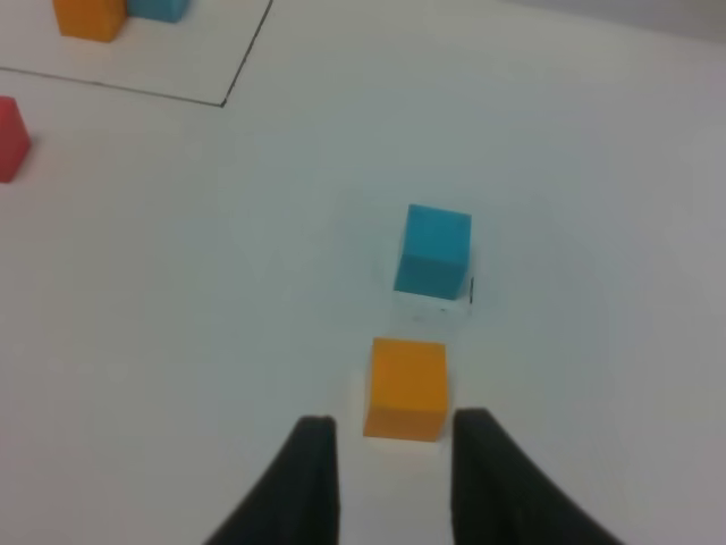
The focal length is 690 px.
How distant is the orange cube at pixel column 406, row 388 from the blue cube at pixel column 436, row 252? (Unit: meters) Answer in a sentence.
Measured point to point, the blue cube at pixel column 436, row 252 and the orange cube at pixel column 406, row 388 are 0.096 m apart.

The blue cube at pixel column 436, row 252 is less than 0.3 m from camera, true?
no

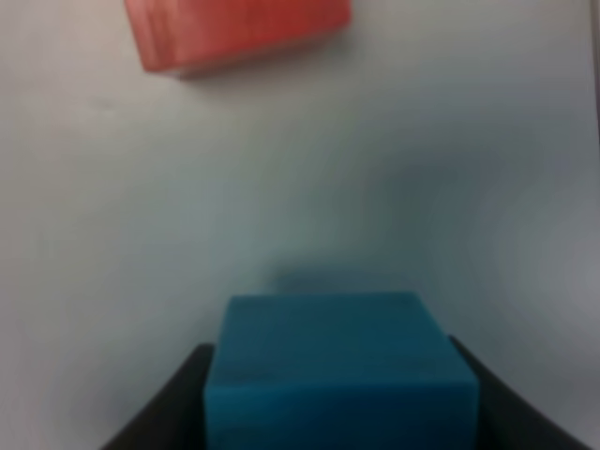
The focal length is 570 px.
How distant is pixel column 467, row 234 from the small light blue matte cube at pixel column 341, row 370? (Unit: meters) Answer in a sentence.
Measured point to point, the small light blue matte cube at pixel column 341, row 370 and pixel column 467, row 234 are 0.082 m apart.

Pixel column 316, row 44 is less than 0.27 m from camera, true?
yes

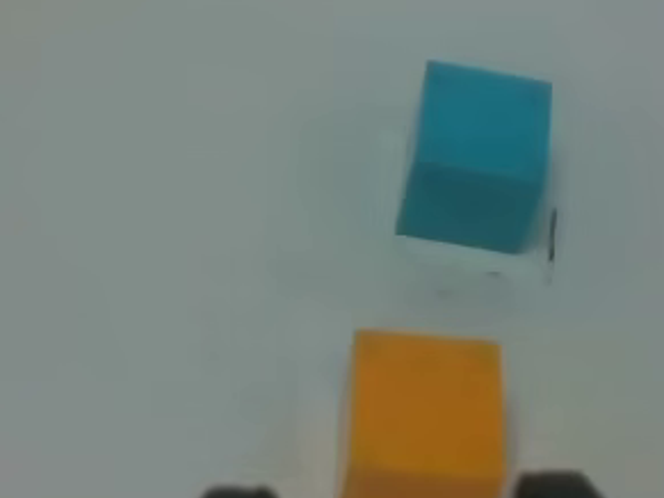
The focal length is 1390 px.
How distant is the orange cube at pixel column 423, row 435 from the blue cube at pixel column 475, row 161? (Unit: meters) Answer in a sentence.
Measured point to point, the blue cube at pixel column 475, row 161 and the orange cube at pixel column 423, row 435 are 0.095 m apart.

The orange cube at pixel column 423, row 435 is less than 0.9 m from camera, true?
yes

